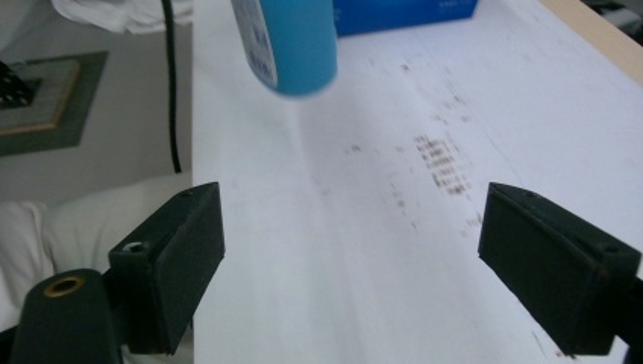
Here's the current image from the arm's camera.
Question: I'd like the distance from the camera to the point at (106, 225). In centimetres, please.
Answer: That's 43 cm.

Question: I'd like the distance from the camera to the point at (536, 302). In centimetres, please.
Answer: That's 8 cm.

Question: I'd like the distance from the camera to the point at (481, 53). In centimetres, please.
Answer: That's 41 cm.

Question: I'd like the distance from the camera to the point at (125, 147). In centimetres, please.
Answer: That's 122 cm.

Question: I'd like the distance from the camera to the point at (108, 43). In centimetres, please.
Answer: That's 161 cm.

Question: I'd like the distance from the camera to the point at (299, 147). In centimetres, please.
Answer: That's 33 cm.

